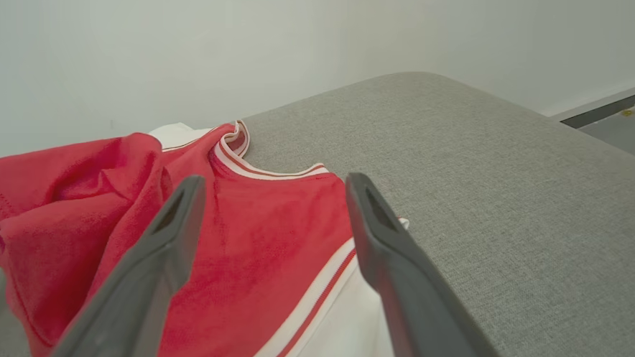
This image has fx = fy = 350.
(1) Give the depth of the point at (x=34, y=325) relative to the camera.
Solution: 17.4 centimeters or so.
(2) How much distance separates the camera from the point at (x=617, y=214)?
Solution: The camera is 22.7 centimeters from the point at (x=617, y=214).
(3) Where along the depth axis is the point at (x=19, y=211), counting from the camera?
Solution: 19.7 centimeters from the camera.
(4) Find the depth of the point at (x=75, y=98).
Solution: 52.5 centimeters.
